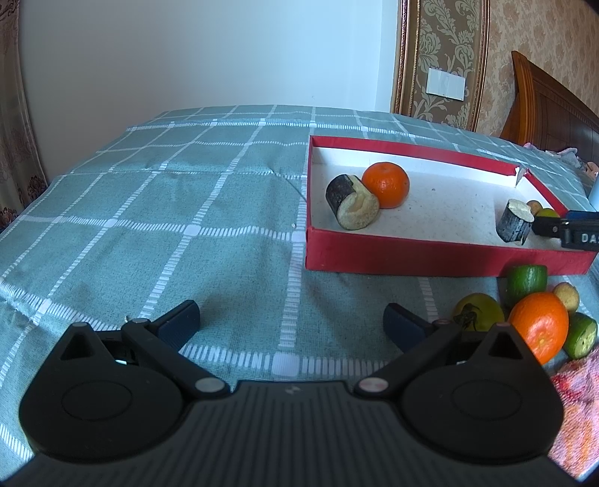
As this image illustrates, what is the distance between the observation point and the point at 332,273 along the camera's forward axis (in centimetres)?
18.3

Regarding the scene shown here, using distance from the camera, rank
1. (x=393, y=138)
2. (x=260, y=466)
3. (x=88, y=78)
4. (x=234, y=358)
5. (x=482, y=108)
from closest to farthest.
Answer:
(x=260, y=466) < (x=234, y=358) < (x=393, y=138) < (x=88, y=78) < (x=482, y=108)

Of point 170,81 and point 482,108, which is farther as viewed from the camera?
point 482,108

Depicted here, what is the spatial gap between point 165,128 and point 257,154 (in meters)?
0.254

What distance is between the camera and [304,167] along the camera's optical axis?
0.309 m

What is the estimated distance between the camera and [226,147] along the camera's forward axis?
37.1 centimetres

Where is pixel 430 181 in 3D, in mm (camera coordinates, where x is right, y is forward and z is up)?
(162, 294, 65)

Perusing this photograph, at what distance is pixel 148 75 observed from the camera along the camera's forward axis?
2.148 feet

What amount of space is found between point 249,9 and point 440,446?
0.901 m

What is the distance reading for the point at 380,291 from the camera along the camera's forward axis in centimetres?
17.1

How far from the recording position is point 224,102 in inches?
29.89

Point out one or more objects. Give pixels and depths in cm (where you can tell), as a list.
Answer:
- red box (412, 259): 16.7 cm
- yellow-green fruit (477, 311): 12.0 cm
- pink cloth (577, 405)
- wooden headboard (554, 109)

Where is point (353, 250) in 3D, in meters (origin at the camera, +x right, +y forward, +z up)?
(0.038, 0.167, -0.008)

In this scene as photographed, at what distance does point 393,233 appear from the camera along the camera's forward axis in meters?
0.215

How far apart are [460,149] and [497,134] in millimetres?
840

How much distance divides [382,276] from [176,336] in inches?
5.25

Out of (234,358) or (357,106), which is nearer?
(234,358)

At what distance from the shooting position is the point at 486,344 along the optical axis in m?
0.069
